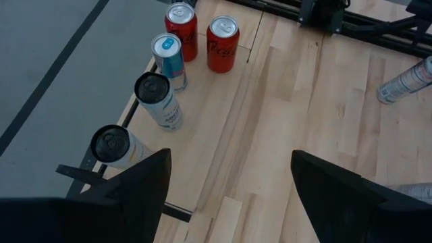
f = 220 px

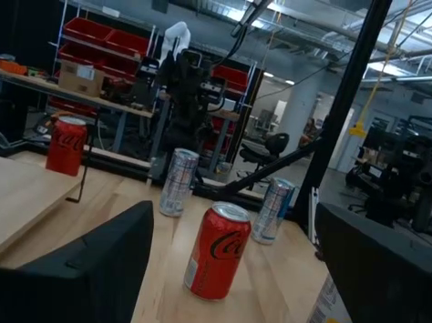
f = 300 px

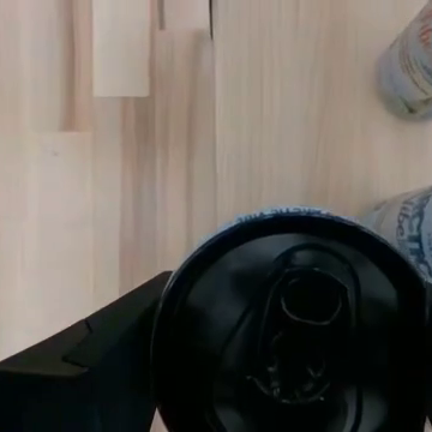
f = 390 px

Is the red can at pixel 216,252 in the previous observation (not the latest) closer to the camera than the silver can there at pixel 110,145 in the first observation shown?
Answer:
no
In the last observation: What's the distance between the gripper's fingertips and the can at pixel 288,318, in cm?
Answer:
3.0 centimetres
